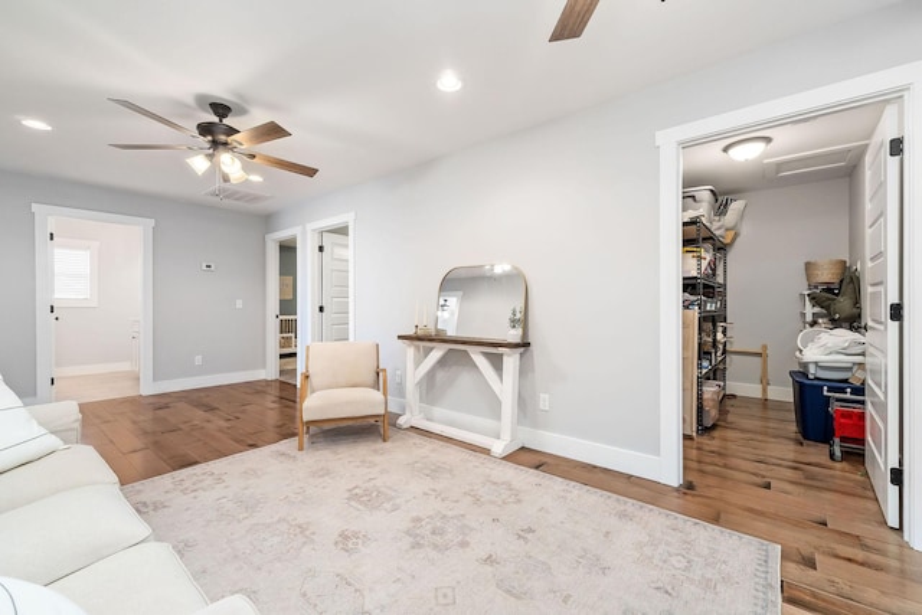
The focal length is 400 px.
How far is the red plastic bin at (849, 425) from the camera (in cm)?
289.3
